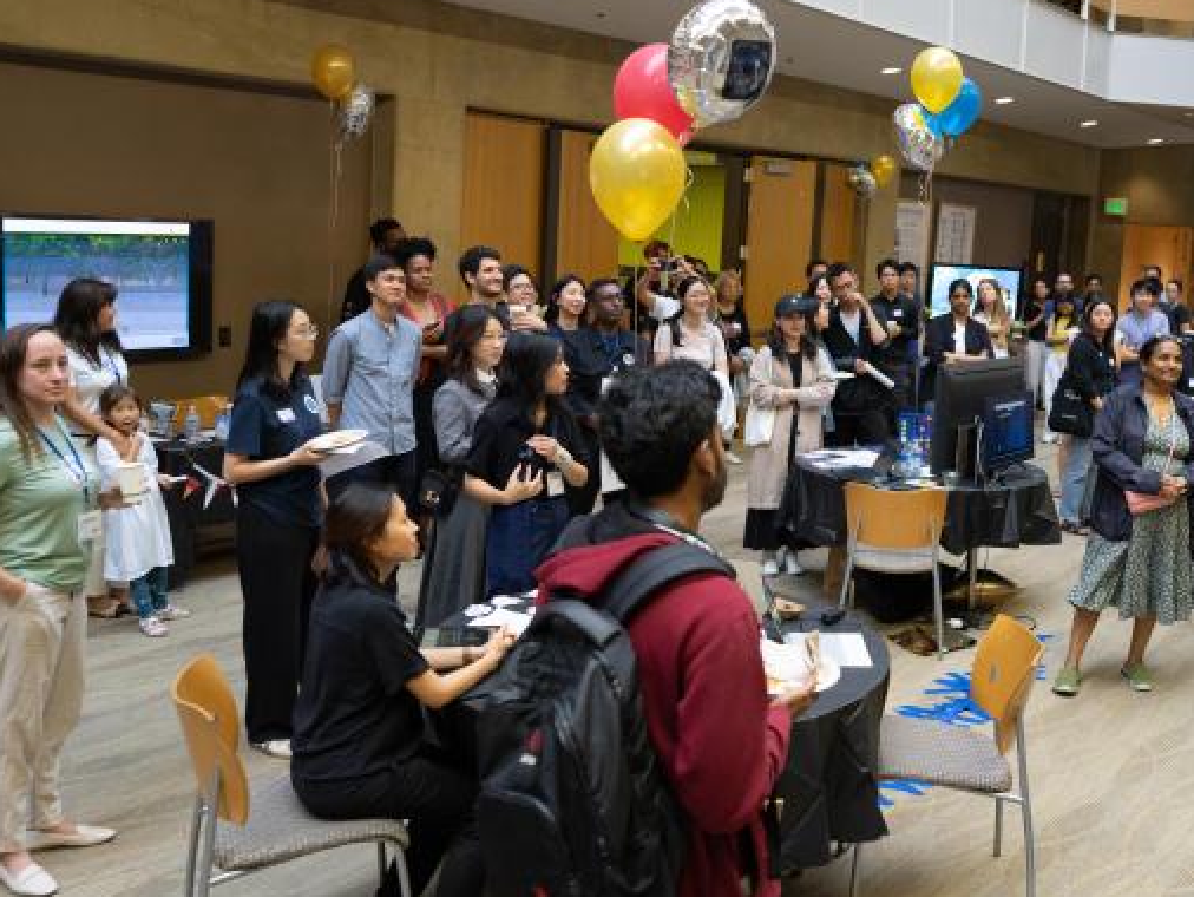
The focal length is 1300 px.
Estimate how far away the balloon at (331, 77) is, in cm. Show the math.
Edge pixels: (333, 45), (333, 101)
True span ≈ 36.9 cm
Span in pixels = 101 − 45 = 56 px
Distance = focal length × true span ÷ span in pixels = 1300 × 36.9 ÷ 56 = 856.6 cm
